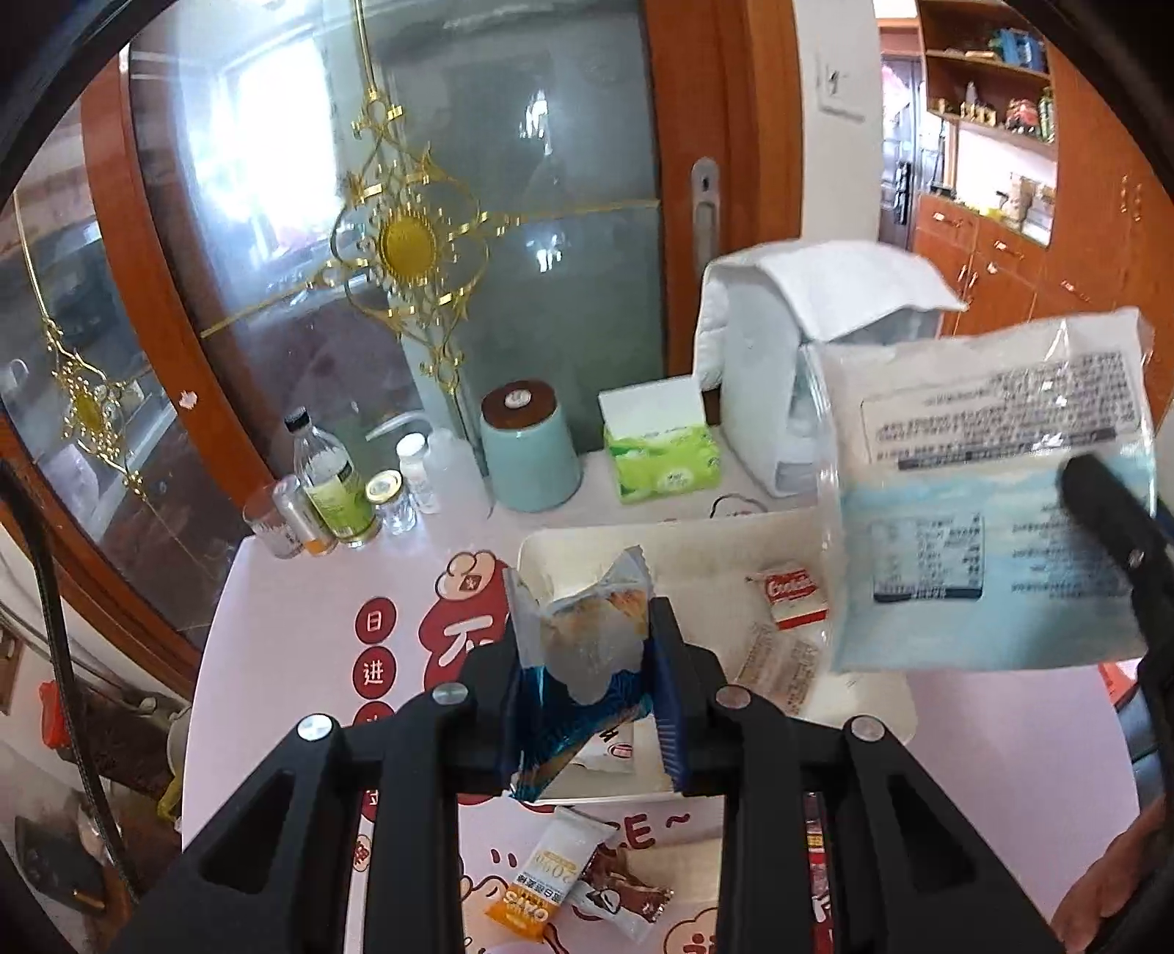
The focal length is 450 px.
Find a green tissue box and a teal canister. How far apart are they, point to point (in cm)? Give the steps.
Green tissue box: at (661, 445), depth ≈ 50.9 cm
Teal canister: at (529, 448), depth ≈ 48.0 cm
Gap in the image plane ≈ 14.7 cm
Depth gap = 50.9 − 48.0 = 2.9 cm
Total distance = √(gap in the image plane² + depth gap²) = √(14.7² + 2.9²) = 15.0 cm
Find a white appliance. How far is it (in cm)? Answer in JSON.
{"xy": [778, 382], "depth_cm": 41.0}
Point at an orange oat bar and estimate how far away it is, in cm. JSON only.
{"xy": [551, 874], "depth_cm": 25.1}
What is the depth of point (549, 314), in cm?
50.5
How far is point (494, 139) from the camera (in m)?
0.35
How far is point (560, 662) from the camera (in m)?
0.09
